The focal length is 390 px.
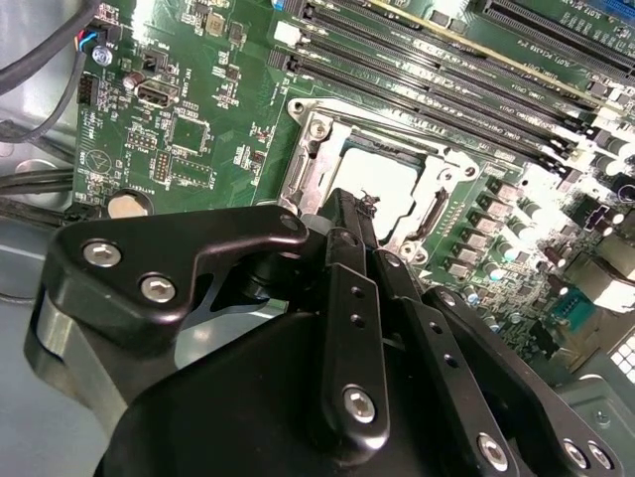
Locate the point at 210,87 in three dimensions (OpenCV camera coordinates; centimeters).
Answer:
(-4.8, -6.8, 17.9)

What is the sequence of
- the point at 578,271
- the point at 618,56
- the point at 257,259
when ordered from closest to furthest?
the point at 257,259, the point at 618,56, the point at 578,271

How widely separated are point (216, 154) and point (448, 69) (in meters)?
0.116

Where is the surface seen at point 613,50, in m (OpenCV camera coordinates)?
(0.130, -0.081, 0.170)

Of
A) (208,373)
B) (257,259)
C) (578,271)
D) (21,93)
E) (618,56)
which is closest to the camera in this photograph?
(208,373)

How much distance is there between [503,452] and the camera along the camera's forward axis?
6.5 centimetres

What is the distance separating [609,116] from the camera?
172mm

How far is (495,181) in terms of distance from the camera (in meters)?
0.206

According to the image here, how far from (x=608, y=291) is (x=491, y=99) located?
0.123 metres

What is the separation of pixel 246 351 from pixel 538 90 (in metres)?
0.181

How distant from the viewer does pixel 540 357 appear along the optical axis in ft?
0.843

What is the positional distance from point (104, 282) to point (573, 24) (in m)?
0.206

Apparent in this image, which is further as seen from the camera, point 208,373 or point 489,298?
point 489,298

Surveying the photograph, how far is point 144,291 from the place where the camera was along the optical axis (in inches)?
2.72

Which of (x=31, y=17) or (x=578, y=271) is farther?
(x=578, y=271)

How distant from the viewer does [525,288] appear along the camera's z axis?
242mm

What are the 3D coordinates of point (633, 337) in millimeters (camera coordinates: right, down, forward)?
(174, 55, 213)

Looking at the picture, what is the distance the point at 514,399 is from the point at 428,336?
2.6 cm

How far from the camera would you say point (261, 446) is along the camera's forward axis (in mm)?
59

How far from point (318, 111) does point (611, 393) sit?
21.7 cm

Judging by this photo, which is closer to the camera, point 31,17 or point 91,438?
point 91,438

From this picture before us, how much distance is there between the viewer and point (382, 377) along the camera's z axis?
72 mm

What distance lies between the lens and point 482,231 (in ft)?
0.708
